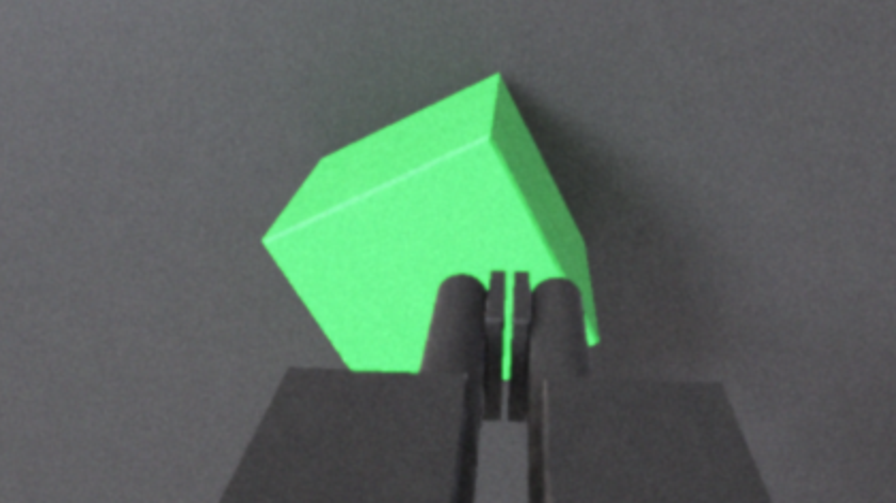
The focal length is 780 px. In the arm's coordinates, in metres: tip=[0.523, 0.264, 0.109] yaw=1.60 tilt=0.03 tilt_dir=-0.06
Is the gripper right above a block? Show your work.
Block: pixel (425, 226)
Going straight down, the gripper lands at: (512, 218)
Offset right in the picture ~ -0.017 m
Offset up in the picture ~ -0.002 m
Picture right, in the arm's axes = (cos(yaw), sin(yaw)) = (cos(1.60), sin(1.60)) = (-0.029, 1.000)
Picture up, in the arm's axes = (-sin(yaw), cos(yaw)) = (-1.000, -0.029)
Move = offset right * picture right + offset up * picture up = -0.017 * (-0.029, 1.000) + (-0.002) * (-1.000, -0.029) = (0.002, -0.017) m
Target = tip + move = (0.523, 0.264) + (0.002, -0.017) = (0.525, 0.247) m
Length of the move = sqrt(0.002**2 + (-0.017)**2) = 0.017 m
Lined up (within 0.02 m)? 0.017 < 0.02, so yes
